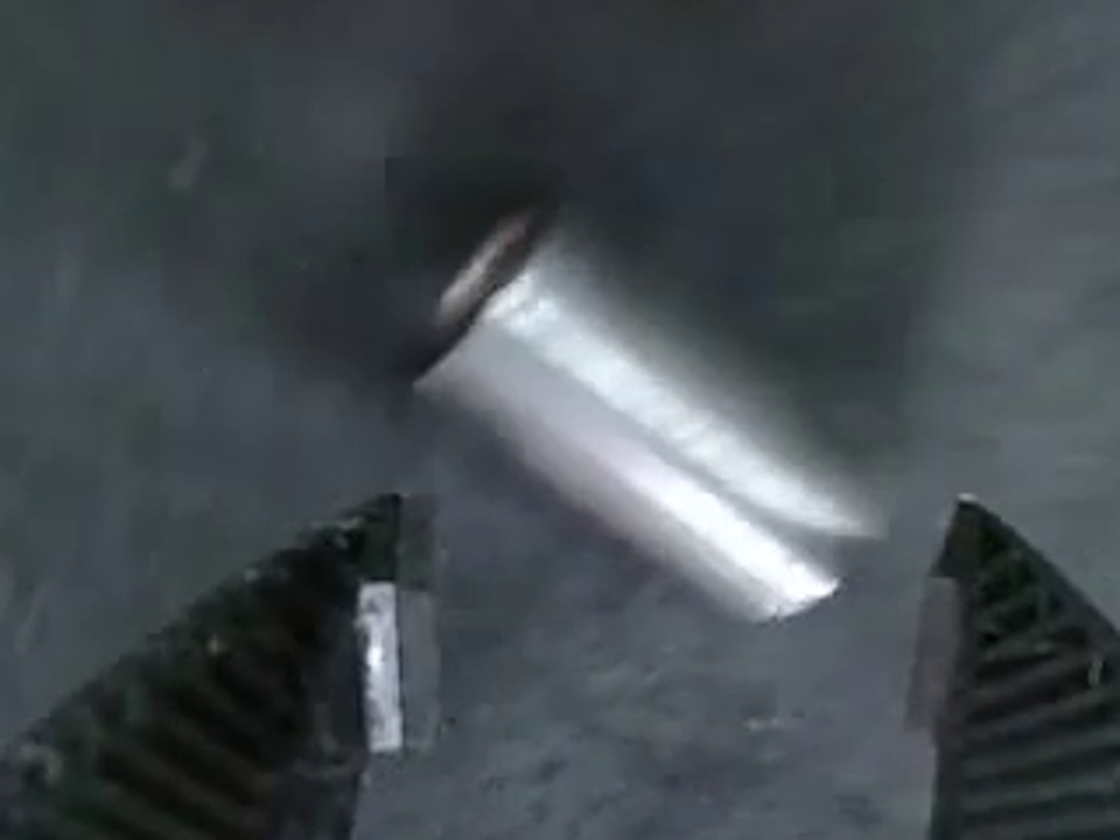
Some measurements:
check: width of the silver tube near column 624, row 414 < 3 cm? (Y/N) Y.
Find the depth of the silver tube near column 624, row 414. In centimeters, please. 12.9 cm.
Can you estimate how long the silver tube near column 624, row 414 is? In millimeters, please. 44 mm.
